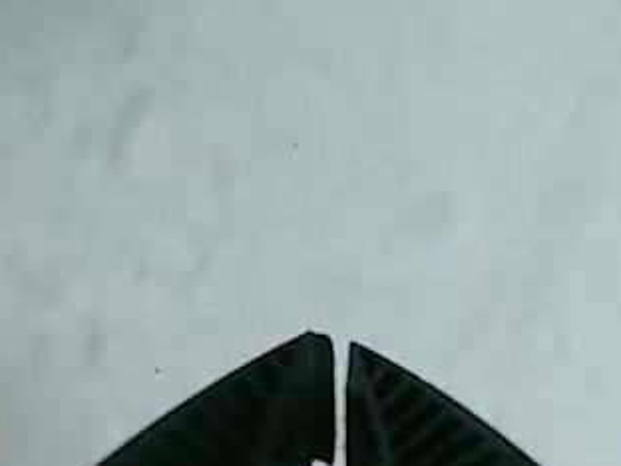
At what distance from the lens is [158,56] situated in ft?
0.748

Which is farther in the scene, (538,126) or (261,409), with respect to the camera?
(538,126)

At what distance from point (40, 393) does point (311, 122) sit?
10.1 cm

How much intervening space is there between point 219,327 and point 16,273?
0.053 meters

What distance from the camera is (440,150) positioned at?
233 millimetres

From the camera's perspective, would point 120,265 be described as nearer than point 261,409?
No

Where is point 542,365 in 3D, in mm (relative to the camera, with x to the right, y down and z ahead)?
(64, 37, 244)

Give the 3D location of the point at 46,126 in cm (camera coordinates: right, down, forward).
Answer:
(-6.5, -2.7, 23.0)

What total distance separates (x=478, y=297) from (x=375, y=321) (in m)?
0.029

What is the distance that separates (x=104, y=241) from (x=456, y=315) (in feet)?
0.311

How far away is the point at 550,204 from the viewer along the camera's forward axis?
9.30 inches

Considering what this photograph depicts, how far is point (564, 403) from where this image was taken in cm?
24.6

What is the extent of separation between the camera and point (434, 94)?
9.08 inches

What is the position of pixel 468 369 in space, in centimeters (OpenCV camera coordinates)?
(4.4, 3.8, 24.4)

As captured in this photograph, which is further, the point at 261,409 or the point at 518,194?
the point at 518,194

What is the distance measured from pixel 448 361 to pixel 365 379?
0.122m

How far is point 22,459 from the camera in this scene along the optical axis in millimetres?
246

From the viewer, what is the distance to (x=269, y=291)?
239 mm

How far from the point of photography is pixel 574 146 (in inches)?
9.19

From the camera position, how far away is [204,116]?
0.757 ft

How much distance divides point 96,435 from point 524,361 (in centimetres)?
11.7
